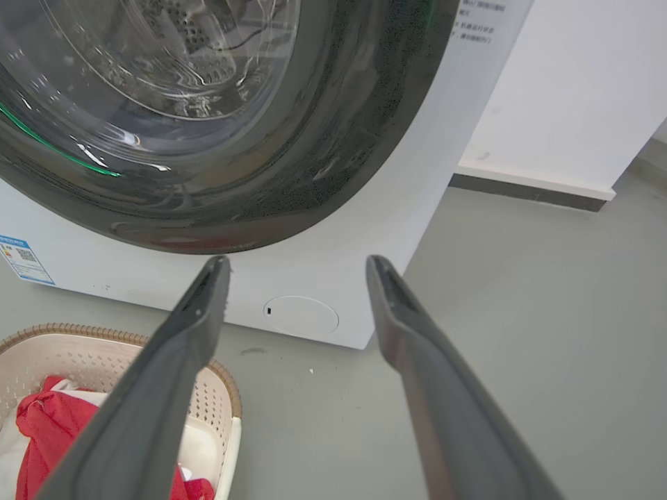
The distance from the camera to pixel (199, 57) comes out to 316 mm.
Along the camera's viewing axis, pixel (615, 461) is 533 mm out.
Of the pair pixel (146, 279) and pixel (196, 312), the one farther out is pixel (146, 279).
Of pixel (308, 202) and pixel (196, 455), the one farther from the camera is pixel (196, 455).
From the look of it, pixel (397, 171) is 335 mm from the camera.
The vector from pixel (196, 455) to pixel (308, 202) has a length of 371 mm.
